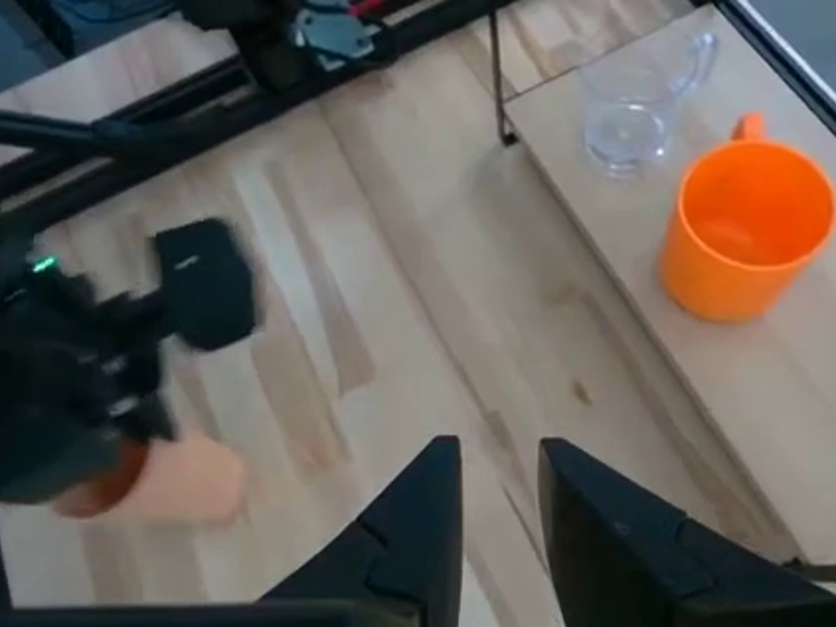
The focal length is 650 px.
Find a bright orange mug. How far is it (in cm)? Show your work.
Location: (753, 216)
Edge pixels: (686, 177), (794, 276)
Span in pixels = √((794 - 686)² + (276 - 177)²) = 147 px
Real span ≈ 8.4 cm
Distance from the camera = focal length · real span / span in pixels = 650 · 8.4 / 147 = 37.1 cm
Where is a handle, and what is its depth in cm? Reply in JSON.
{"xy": [748, 131], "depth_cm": 39.4}
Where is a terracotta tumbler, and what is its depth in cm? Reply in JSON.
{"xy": [176, 481], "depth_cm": 39.5}
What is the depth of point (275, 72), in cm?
57.4
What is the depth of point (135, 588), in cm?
46.5
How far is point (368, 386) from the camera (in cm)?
49.8
